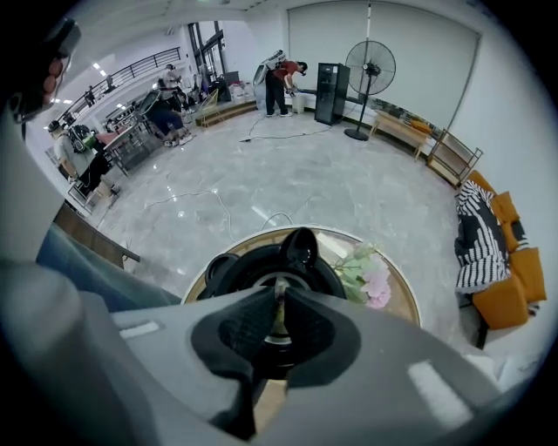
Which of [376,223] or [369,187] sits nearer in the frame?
[376,223]

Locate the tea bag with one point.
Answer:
(280, 307)

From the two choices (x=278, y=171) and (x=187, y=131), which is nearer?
(x=278, y=171)

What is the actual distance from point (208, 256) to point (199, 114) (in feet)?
10.29

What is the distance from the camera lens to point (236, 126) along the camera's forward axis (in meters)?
2.08

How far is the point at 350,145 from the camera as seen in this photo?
1568 millimetres

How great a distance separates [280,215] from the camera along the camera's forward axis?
0.94m

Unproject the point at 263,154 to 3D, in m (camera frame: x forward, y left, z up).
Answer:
(1.428, 0.193, 0.785)

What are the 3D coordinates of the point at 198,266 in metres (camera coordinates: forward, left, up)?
(0.746, 0.531, -0.290)

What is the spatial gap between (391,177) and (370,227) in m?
0.87

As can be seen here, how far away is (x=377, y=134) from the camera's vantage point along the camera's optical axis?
1926 millimetres

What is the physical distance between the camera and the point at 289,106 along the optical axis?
268.1cm

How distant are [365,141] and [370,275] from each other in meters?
2.35

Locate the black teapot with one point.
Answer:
(300, 252)

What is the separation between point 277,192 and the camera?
1067 mm

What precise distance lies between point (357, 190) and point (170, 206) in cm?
175.3

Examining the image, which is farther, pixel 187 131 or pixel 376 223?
pixel 187 131

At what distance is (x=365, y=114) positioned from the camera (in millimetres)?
1856

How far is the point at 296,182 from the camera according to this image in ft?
3.71
